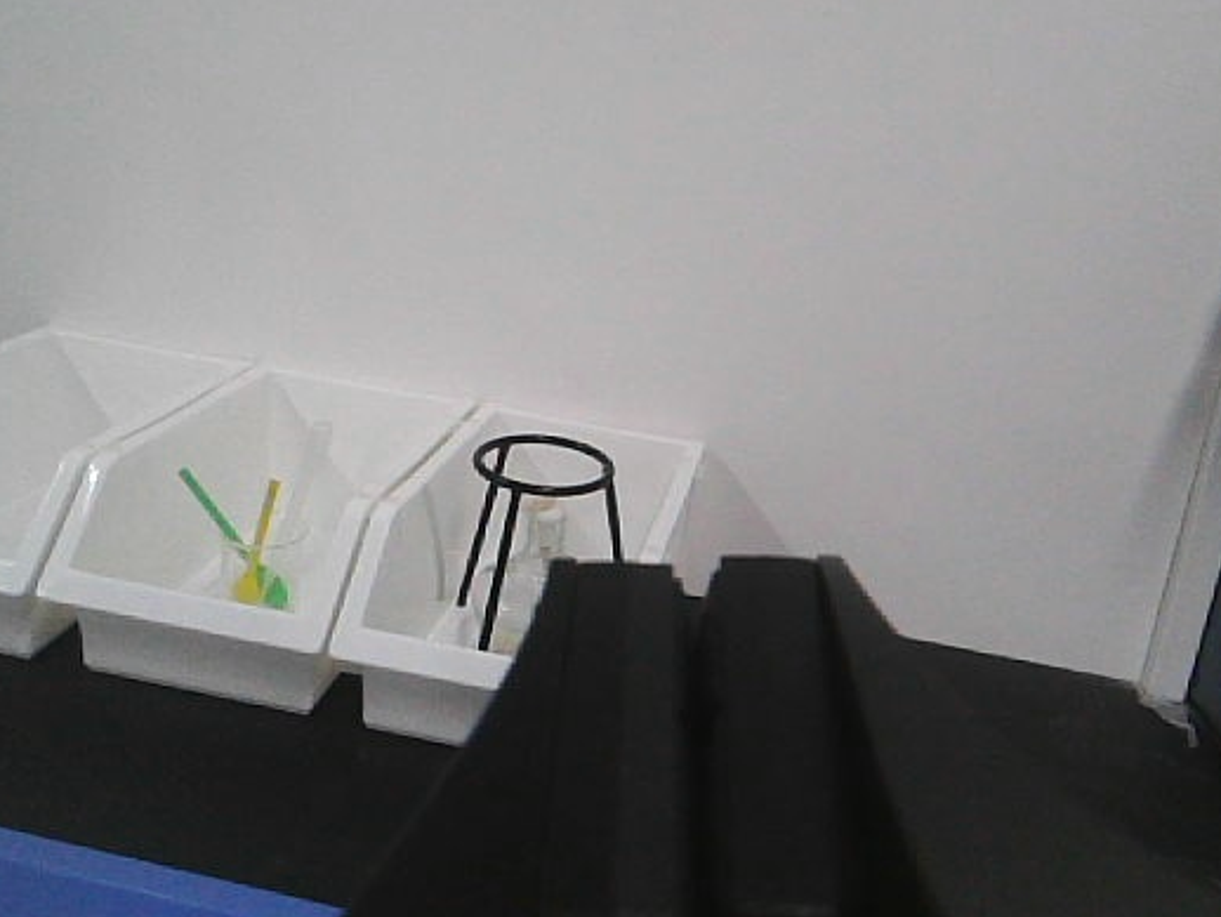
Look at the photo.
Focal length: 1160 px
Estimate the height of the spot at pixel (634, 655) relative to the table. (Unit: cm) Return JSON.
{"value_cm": 33.7}

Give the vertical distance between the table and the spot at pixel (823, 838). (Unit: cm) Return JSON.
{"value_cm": 33.6}

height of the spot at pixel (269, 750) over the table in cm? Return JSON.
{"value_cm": 0.0}

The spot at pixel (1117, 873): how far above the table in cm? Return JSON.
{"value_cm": 34.1}

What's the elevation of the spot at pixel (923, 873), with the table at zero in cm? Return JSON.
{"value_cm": 34.2}

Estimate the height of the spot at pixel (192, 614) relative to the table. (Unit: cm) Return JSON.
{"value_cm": 5.9}

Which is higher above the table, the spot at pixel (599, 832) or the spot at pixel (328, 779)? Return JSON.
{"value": "spot at pixel (599, 832)"}

